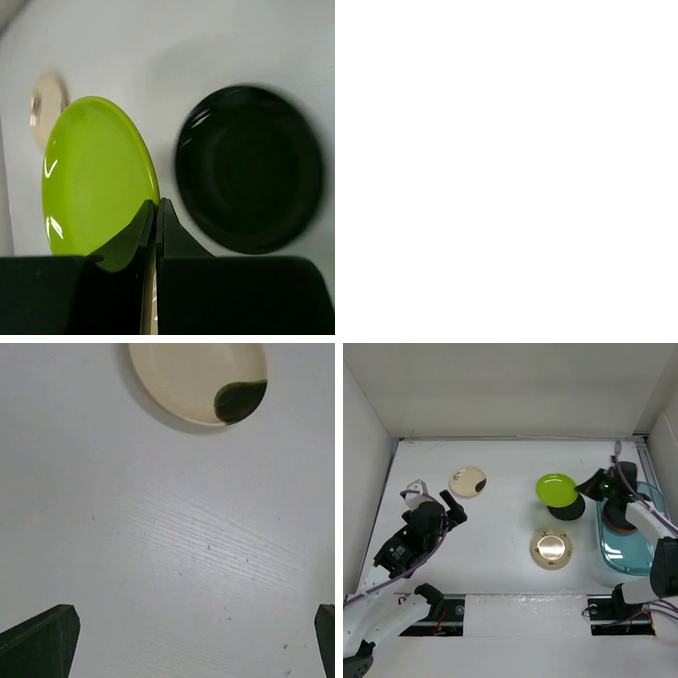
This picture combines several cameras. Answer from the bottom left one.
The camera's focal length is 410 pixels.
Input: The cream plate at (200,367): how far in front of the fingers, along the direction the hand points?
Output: 13.4in.
